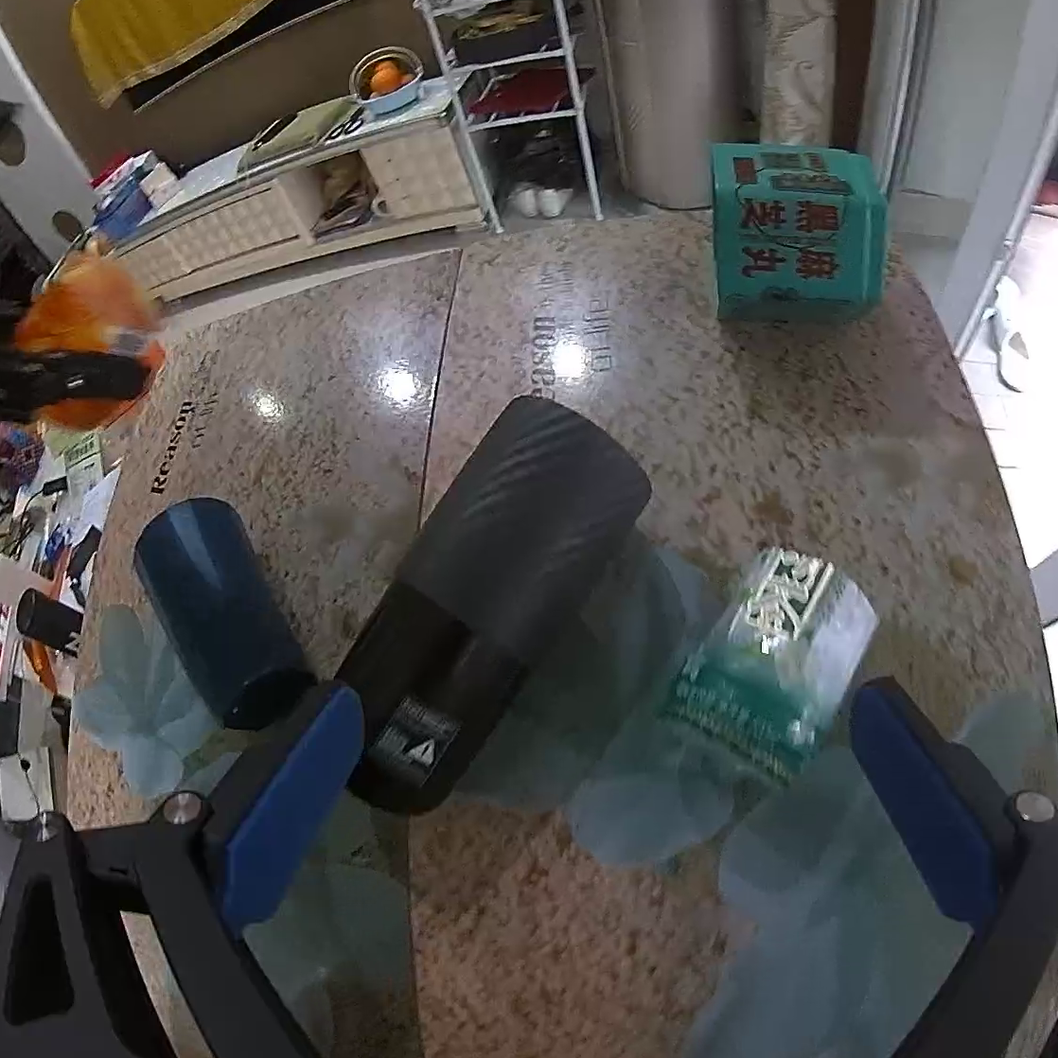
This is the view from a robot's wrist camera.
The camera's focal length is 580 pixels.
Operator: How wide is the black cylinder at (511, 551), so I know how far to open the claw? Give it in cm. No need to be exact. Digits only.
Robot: 7
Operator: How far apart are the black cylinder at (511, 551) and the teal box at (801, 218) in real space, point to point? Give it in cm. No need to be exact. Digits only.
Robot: 22
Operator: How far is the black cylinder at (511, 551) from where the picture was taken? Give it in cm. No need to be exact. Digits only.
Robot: 22
